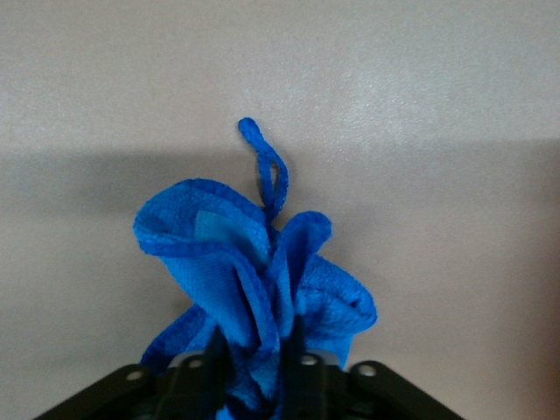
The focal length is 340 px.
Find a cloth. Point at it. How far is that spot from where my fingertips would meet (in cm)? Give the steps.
Where the fingertips would meet: pixel (259, 334), depth ~ 16.4 cm
Cloth: pixel (251, 276), depth ~ 12.1 cm
Ahead = object depth - fingertip depth = 12.1 - 16.4 = -4.3 cm
Right of the fingertips ~ 0.0 cm
Down from the fingertips ~ -3.7 cm
Straight-line distance = sqrt(ahead**2 + right**2 + down**2) = sqrt((-4.3)**2 + 0.0**2 + (-3.7)**2) = 5.7 cm
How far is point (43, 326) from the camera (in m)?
0.167
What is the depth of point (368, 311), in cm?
14.6
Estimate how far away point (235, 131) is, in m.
0.151
